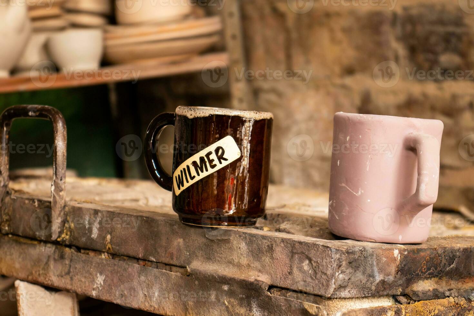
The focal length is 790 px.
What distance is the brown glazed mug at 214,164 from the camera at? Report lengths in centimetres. 72.0 centimetres
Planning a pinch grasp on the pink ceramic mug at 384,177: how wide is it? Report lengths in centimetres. 9.7 centimetres
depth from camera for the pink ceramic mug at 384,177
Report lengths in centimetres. 70.8 centimetres
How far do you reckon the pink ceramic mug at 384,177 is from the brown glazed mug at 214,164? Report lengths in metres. 0.154 metres
